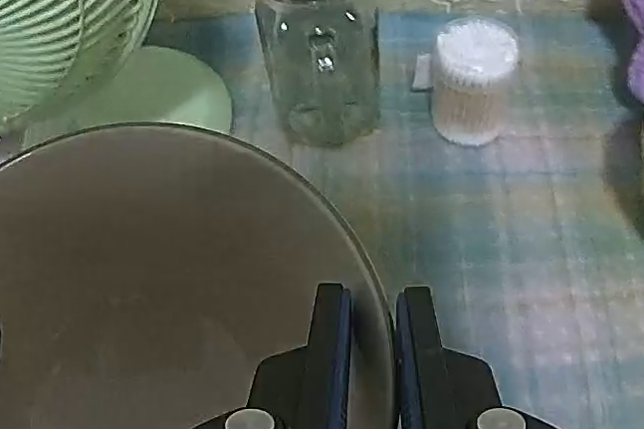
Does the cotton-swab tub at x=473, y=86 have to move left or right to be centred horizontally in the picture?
left

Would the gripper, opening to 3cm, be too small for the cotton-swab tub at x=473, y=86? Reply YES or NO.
YES

